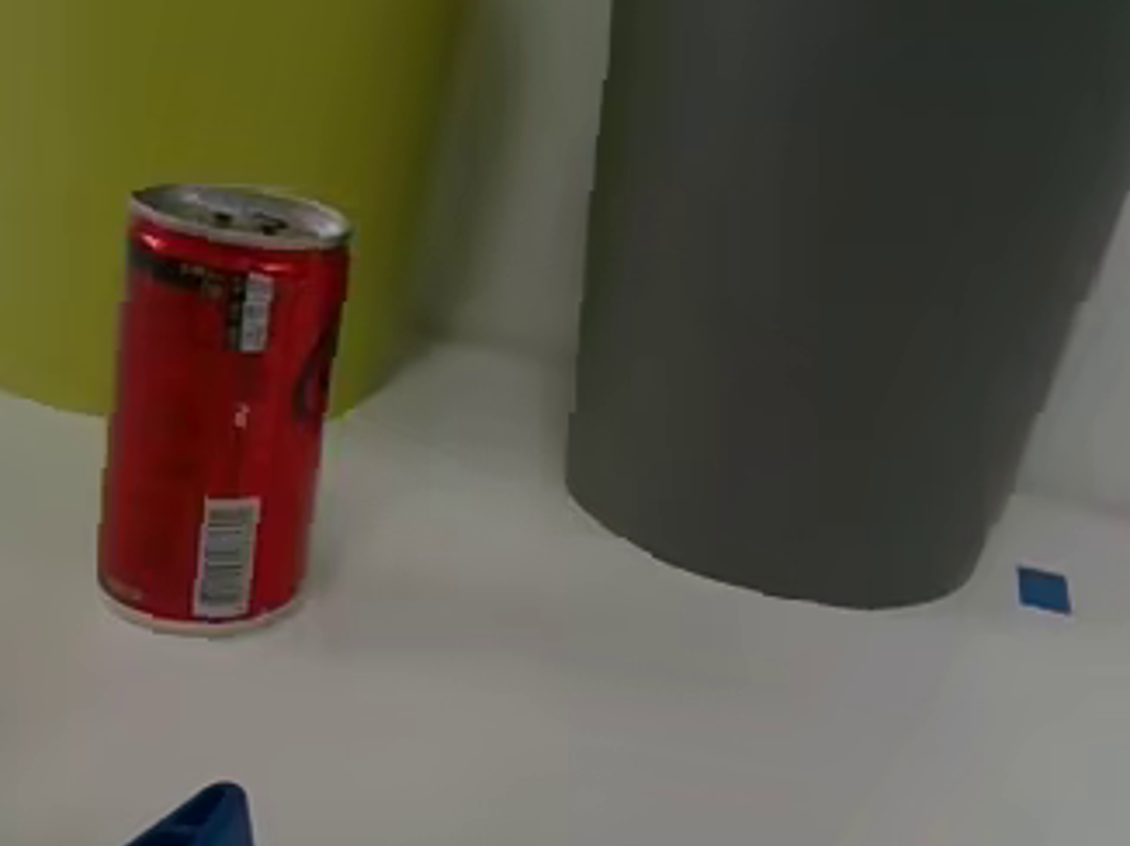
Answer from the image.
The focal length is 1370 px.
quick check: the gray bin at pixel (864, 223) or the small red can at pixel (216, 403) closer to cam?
small red can
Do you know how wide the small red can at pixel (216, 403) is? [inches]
1.9
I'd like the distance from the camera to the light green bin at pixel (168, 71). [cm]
41.5
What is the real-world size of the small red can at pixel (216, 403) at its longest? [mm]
111
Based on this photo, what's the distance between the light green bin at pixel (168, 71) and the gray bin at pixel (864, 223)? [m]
0.218
